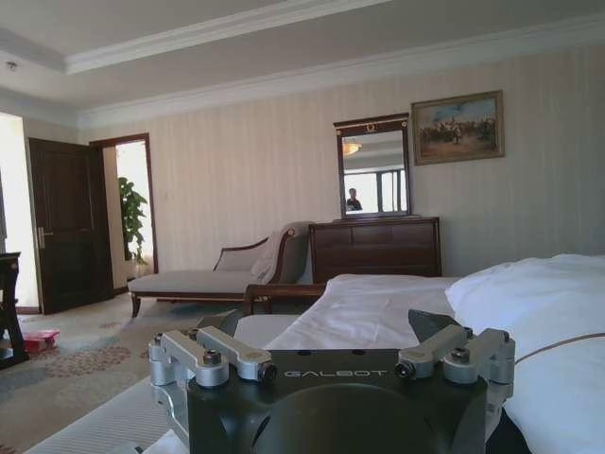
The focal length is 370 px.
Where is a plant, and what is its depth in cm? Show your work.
Pixel: (130, 200)
Opposite edges: (132, 183), (138, 262)
Size in the image = √((138 − 132)² + (262 − 183)²) = 79 px
Real size ≈ 105.8 cm
Distance = focal length × real size / size in the image = 370 × 105.8 / 79 = 495.5 cm
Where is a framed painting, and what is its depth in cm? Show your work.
Pixel: (458, 128)
Opposite edges: (413, 132), (502, 123)
Size in the image = √((502 − 413)² + (132 − 123)²) = 89 px
Real size ≈ 79.5 cm
Distance = focal length × real size / size in the image = 370 × 79.5 / 89 = 330.5 cm
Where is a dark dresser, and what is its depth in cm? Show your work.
Pixel: (388, 245)
Opposite edges: (312, 252), (440, 245)
Size in the image = √((440 − 312)² + (252 − 245)²) = 128 px
Real size ≈ 113.3 cm
Distance = focal length × real size / size in the image = 370 × 113.3 / 128 = 327.5 cm
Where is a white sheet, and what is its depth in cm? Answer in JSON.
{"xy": [360, 312], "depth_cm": 122.2}
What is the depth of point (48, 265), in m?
4.183
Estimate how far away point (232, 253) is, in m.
4.189
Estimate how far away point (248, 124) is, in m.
4.156
